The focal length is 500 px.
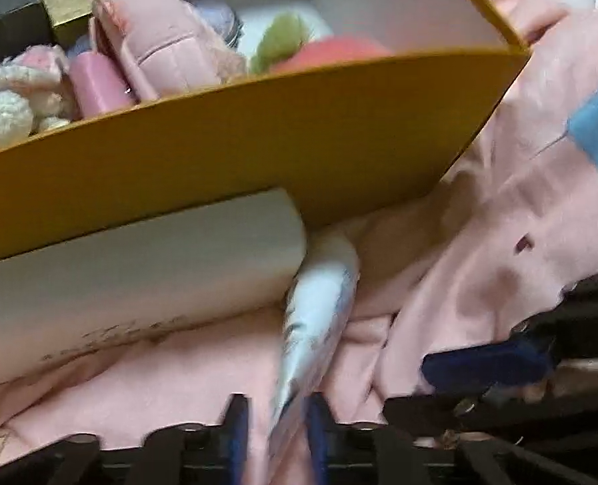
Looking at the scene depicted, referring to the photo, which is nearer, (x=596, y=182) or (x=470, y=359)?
(x=470, y=359)

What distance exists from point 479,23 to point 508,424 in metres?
0.162

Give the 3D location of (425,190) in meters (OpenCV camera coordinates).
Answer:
(0.067, -0.028, 0.257)

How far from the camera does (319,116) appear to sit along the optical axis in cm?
16.4

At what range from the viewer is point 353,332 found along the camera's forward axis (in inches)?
8.80

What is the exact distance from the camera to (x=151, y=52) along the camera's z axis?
181 millimetres

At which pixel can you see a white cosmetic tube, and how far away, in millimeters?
(316, 320), 186 millimeters

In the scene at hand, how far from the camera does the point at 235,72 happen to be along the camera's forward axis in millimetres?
194

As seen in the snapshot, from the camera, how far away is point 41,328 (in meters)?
0.161

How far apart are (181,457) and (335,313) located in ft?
0.380

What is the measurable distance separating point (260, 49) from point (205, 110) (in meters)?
0.101

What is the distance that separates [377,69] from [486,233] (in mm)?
109

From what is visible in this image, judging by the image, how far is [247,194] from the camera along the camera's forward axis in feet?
0.628

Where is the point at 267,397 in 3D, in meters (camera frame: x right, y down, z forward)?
(-0.013, 0.064, 0.199)

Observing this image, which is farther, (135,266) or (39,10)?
(39,10)

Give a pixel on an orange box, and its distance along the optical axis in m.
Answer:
[173,156], 0.152 m

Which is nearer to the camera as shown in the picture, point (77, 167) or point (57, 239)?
point (77, 167)

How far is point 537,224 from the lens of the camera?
0.693 ft

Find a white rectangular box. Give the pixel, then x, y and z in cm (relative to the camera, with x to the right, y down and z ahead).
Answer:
[106, 286], at (-6.9, 1.5, 16.8)

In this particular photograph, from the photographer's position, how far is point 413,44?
24.1cm
